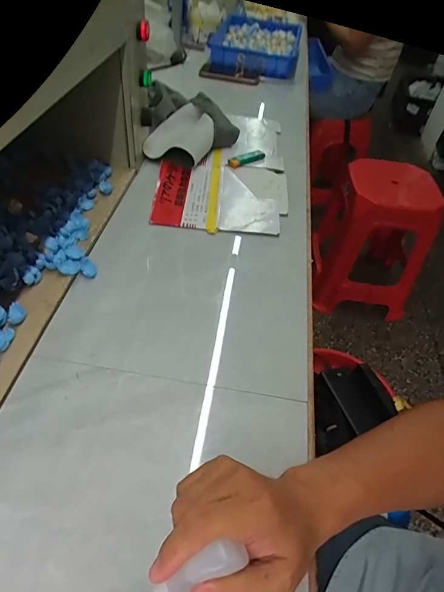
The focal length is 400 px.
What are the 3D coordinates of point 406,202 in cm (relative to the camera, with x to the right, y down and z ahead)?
(57.2, -28.9, 123.2)

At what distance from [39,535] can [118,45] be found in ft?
1.957

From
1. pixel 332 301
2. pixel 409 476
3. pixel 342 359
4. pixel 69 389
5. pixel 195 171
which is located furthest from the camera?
pixel 332 301

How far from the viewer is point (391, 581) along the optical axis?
0.440 meters

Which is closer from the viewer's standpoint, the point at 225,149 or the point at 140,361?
the point at 140,361

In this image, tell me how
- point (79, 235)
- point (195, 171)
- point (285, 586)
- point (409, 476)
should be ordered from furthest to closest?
point (195, 171) → point (79, 235) → point (409, 476) → point (285, 586)

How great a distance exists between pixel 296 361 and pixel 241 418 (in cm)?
10.0

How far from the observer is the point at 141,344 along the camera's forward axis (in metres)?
0.465

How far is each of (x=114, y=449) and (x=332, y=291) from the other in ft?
3.897

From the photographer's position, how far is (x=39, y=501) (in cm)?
34.3

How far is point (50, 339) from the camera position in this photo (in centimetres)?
45.2

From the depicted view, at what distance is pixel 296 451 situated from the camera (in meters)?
0.396

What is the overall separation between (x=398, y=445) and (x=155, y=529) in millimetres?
235

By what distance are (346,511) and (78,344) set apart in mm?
321

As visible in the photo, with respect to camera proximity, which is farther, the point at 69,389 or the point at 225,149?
the point at 225,149

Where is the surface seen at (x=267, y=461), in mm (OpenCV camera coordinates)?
(44, 163, 390)

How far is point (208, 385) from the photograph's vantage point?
0.426m

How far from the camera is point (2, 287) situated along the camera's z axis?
1.556ft

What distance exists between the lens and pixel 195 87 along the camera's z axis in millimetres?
1090

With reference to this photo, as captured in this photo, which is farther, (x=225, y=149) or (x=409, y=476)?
(x=225, y=149)

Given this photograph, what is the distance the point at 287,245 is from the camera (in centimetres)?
58.9

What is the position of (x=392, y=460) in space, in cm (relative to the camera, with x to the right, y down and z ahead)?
(15.8, 15.2, 36.8)

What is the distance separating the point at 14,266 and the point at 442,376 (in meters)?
1.352
